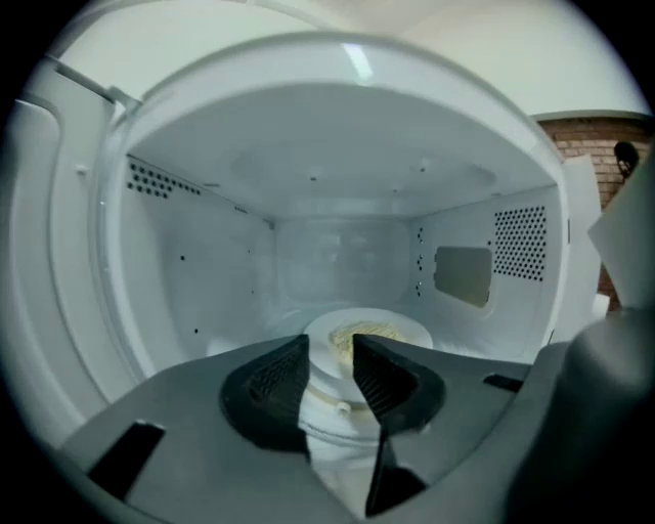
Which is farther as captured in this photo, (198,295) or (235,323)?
(235,323)

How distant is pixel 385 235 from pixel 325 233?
0.409 ft

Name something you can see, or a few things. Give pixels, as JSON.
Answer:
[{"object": "plate", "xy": [404, 329]}]

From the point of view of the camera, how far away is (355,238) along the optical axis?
0.314 m

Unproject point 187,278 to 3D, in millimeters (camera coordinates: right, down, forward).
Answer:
(-136, 17, 118)

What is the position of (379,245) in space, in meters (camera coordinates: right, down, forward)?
(0.105, -0.033, 0.314)

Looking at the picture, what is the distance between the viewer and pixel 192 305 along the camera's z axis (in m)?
0.121

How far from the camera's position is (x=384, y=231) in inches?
12.27

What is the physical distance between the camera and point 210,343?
0.135m

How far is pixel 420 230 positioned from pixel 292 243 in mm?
262

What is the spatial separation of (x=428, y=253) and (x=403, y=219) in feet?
0.292

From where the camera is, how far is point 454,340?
163 millimetres

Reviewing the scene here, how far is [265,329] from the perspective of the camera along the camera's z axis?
25.7 centimetres

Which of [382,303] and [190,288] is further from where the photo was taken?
[382,303]

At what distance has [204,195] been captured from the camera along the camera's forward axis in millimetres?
132

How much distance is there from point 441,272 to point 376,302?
148mm

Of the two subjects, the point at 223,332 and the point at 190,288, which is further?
the point at 223,332

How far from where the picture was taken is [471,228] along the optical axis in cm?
16.2
